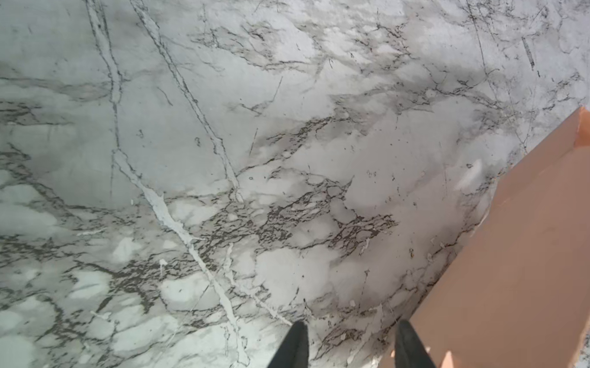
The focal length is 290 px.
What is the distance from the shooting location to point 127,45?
0.720 ft

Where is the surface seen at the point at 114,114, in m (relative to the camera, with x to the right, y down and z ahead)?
(-0.114, -0.043, 0.211)

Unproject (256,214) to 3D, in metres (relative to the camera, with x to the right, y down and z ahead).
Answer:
(-0.025, 0.021, 0.224)

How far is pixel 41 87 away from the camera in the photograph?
0.670ft

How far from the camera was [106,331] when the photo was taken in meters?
0.194

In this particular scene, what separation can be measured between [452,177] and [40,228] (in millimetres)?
314

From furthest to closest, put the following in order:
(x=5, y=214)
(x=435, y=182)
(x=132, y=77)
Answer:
(x=435, y=182) > (x=132, y=77) > (x=5, y=214)

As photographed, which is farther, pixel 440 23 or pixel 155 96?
pixel 440 23

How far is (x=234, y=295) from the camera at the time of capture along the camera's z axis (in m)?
0.212

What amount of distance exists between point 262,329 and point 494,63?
0.368 m

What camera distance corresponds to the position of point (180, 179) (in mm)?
215

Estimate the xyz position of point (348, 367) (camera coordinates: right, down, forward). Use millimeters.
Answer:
(43, 131, 223)

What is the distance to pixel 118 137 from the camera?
0.210 meters

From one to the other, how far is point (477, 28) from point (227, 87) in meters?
0.306

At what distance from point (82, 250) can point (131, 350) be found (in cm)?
6.2

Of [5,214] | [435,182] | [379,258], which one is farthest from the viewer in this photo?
[435,182]

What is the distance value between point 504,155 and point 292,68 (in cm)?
25.5

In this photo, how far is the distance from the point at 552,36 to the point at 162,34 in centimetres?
49.6

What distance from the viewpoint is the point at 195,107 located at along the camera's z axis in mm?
224

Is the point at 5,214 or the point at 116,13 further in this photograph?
the point at 116,13

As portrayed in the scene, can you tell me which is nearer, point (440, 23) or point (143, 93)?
point (143, 93)

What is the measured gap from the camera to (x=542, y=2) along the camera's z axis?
36.0 centimetres

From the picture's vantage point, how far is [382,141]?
0.855 ft
